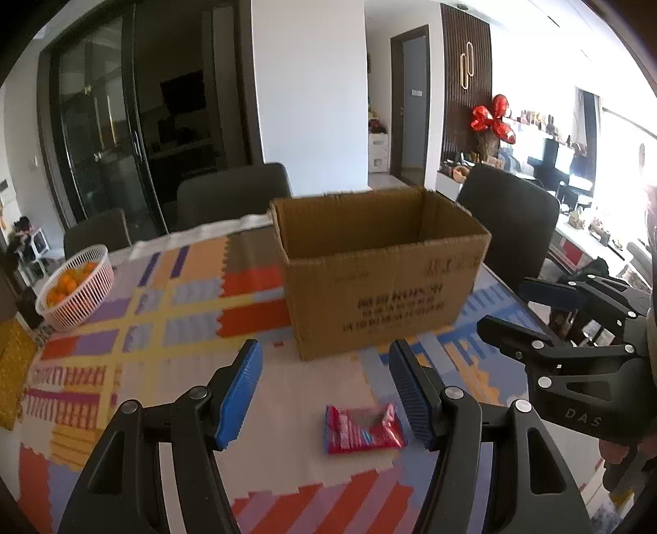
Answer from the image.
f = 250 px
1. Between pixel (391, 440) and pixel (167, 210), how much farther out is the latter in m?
2.463
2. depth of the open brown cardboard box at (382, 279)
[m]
0.236
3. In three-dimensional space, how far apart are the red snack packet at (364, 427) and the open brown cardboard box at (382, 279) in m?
0.148
